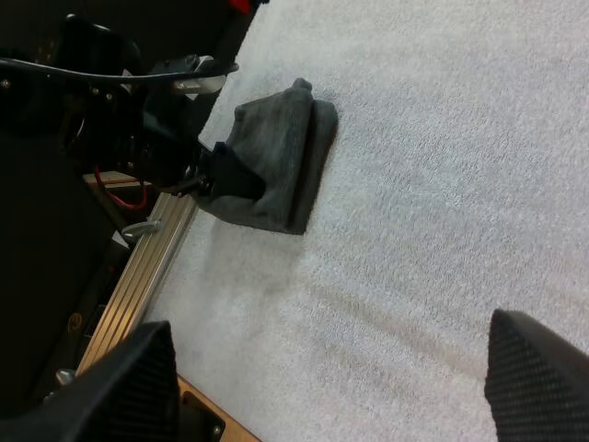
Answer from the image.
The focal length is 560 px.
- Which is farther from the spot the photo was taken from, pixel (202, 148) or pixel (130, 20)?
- Probably pixel (130, 20).
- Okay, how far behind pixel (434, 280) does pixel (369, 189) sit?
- It's 3.2 inches farther away.
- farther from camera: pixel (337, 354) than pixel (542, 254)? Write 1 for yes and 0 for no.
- 1
